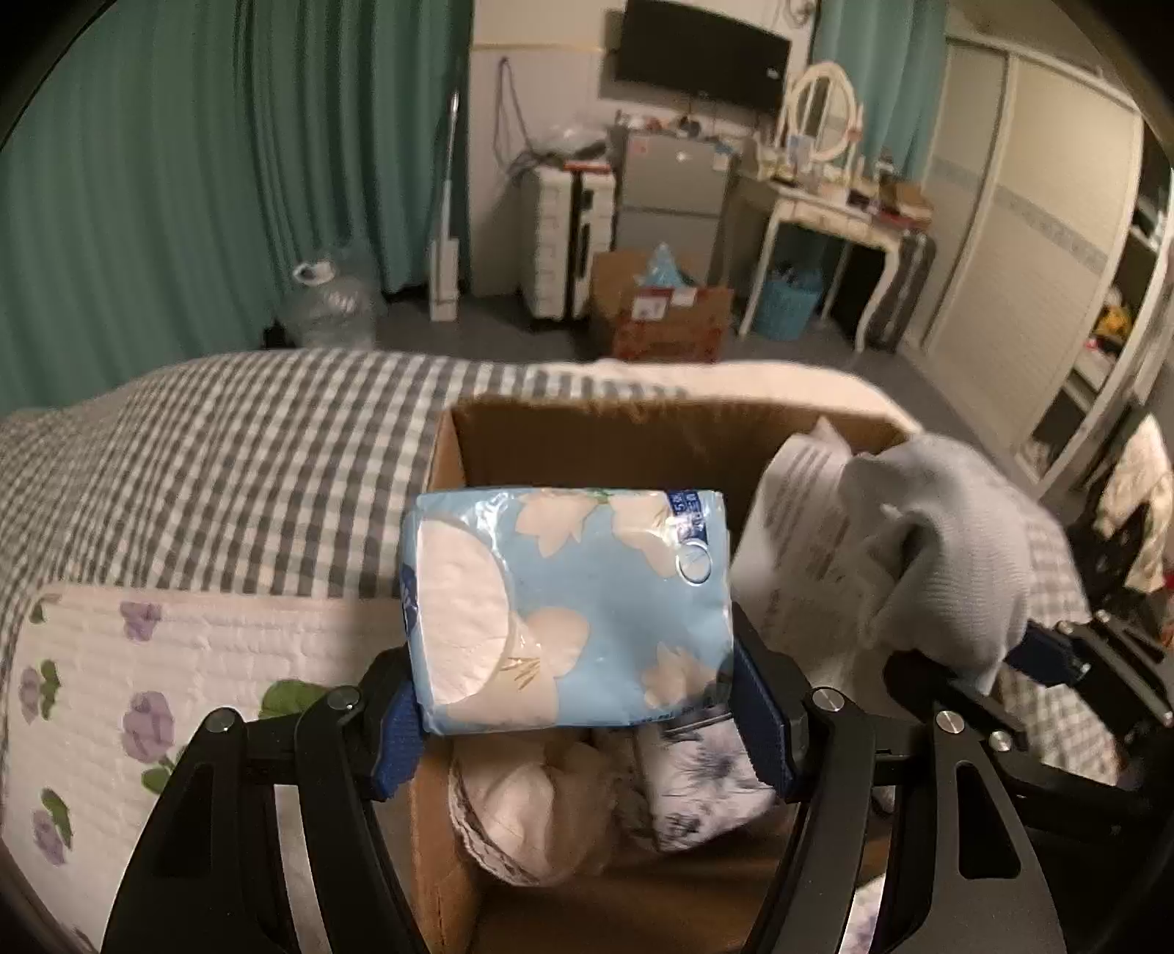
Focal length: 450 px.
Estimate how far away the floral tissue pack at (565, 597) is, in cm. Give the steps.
True span ≈ 5.2 cm
Edges: (561, 489), (570, 726)
Span in pixels = √((570 − 561)² + (726 − 489)²) = 237 px
Distance = focal length × true span / span in pixels = 450 × 5.2 / 237 = 9.9 cm
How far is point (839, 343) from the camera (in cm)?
191.8
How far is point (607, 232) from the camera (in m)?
1.389
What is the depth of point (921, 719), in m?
0.092
